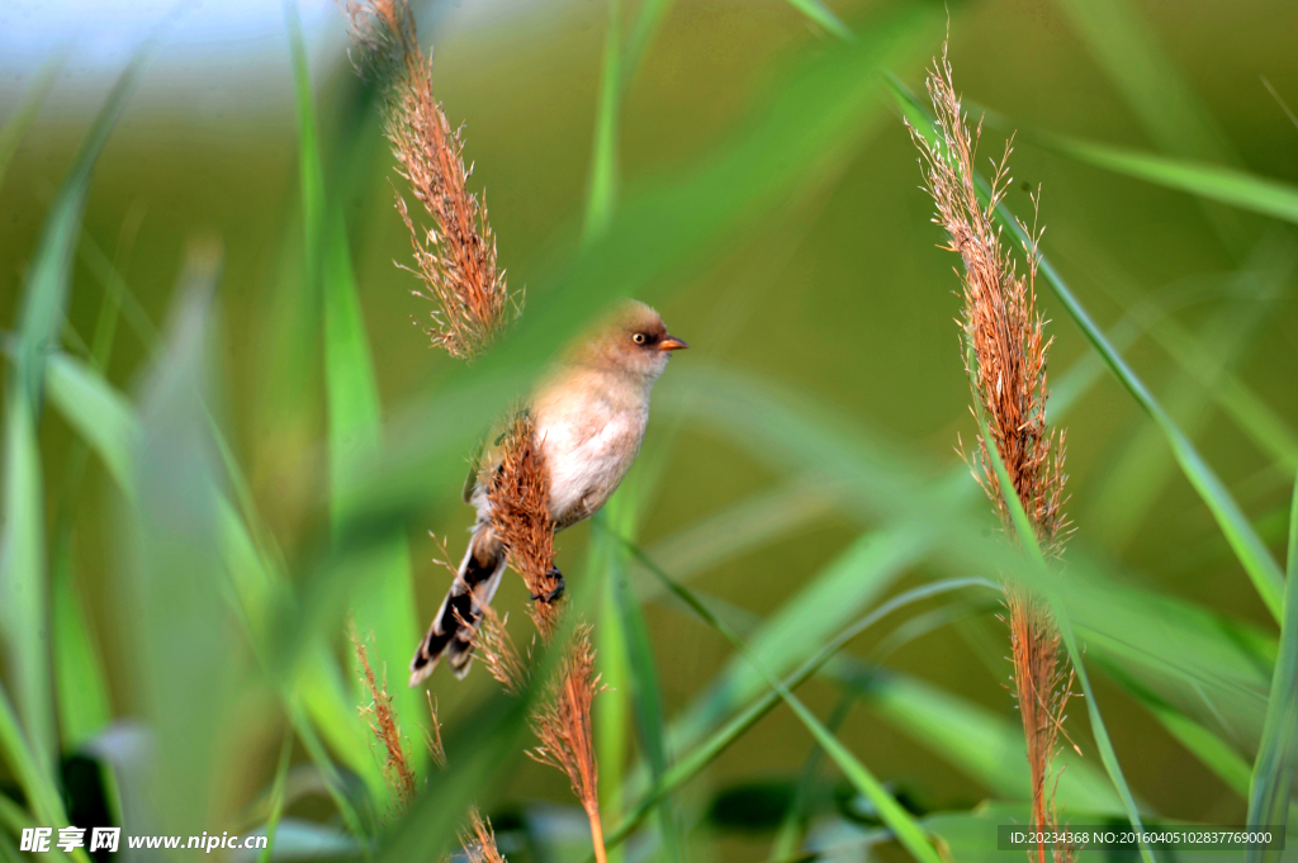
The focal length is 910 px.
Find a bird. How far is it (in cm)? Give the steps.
Location: (572, 453)
Endpoints: (416, 684), (654, 311)
Span in pixels = sqrt((654 - 416)^2 + (684 - 311)^2) = 442 px
Real span: about 17.0 cm
Depth = focal length * real span / span in pixels = 910 * 17.0 / 442 = 35.0 cm
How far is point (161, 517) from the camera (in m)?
0.15
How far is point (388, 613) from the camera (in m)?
0.33
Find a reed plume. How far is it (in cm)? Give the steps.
Location: (526, 517)
Endpoints: (516, 413), (546, 639)
Span in pixels = sqrt((546 - 516)^2 + (639 - 413)^2) = 228 px
Real span: about 6.5 cm
Depth = focal length * real span / span in pixels = 910 * 6.5 / 228 = 25.9 cm
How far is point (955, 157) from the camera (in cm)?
24.1
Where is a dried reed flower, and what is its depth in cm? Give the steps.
Location: (995, 322)
Endpoints: (944, 50), (1050, 551)
Span in pixels = sqrt((1050 - 944)^2 + (551 - 50)^2) = 512 px
Real span: about 13.8 cm
Depth = focal length * real span / span in pixels = 910 * 13.8 / 512 = 24.5 cm
